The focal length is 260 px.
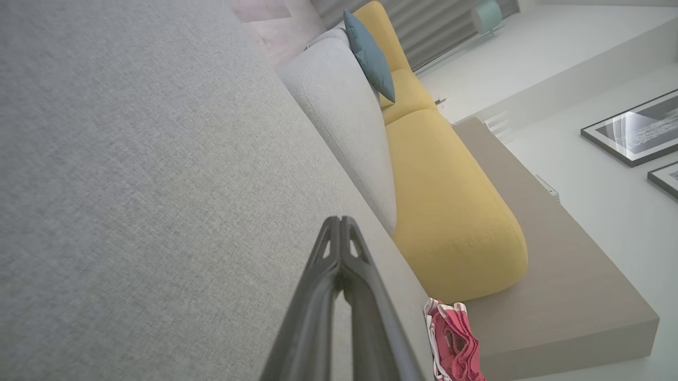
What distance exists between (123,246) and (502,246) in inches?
33.40

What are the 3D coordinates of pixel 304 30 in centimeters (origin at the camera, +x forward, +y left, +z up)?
(218.0, 29.3, 146.4)

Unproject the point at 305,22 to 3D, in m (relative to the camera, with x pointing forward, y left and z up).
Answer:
(2.339, 0.306, 1.652)

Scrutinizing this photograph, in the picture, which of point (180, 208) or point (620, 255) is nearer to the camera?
point (180, 208)

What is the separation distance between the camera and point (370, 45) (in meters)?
1.633

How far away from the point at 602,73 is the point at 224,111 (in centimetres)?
238.3

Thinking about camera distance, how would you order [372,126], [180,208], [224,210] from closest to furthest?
[180,208] < [224,210] < [372,126]

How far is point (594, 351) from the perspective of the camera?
27.74 inches

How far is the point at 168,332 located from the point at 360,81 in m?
1.241

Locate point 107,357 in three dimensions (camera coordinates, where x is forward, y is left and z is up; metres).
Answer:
(0.113, 0.107, -0.072)

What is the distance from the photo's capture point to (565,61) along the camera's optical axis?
5.478 feet

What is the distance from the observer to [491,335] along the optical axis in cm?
80.2

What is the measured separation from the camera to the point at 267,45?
136.8cm

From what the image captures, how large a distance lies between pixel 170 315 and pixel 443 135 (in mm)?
1322

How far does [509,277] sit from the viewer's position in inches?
31.55

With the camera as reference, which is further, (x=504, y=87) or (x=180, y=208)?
(x=504, y=87)

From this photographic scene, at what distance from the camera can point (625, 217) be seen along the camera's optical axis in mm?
1049

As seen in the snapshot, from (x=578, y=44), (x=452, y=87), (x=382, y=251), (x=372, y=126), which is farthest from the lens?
(x=452, y=87)

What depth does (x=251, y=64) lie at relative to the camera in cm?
32.8

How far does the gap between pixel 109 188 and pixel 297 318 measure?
13.9 cm

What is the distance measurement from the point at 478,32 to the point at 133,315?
374.5 centimetres

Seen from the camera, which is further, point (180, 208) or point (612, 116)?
point (612, 116)

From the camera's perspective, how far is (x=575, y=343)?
70.1cm
